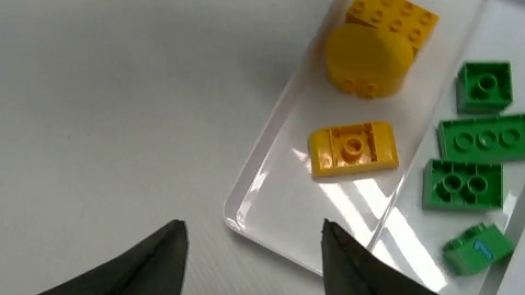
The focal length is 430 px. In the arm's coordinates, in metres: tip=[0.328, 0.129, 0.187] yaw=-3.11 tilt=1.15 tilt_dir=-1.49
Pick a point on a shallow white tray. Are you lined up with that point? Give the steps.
Shallow white tray: at (502, 10)
Spot straight below the gripper: (288, 268)
Offset right in the picture ≈ 0.169 m
Offset up in the picture ≈ 0.198 m
Picture right, in the arm's axes = (cos(yaw), sin(yaw)) = (cos(-3.11), sin(-3.11)) = (-1.000, -0.032)
Picture up, in the arm's axes = (-sin(yaw), cos(yaw)) = (0.032, -1.000)
Move = offset right · picture right + offset up · picture up = 0.169 · (-1.000, -0.032) + 0.198 · (0.032, -1.000) = (-0.163, -0.203) m
Goal = tip + move = (0.328, 0.129) + (-0.163, -0.203) = (0.165, -0.074) m
Distance to move = √((-0.163)² + (-0.203)²) = 0.260 m
Lined up (within 0.02 m)? 0.260 ≥ 0.02, so no
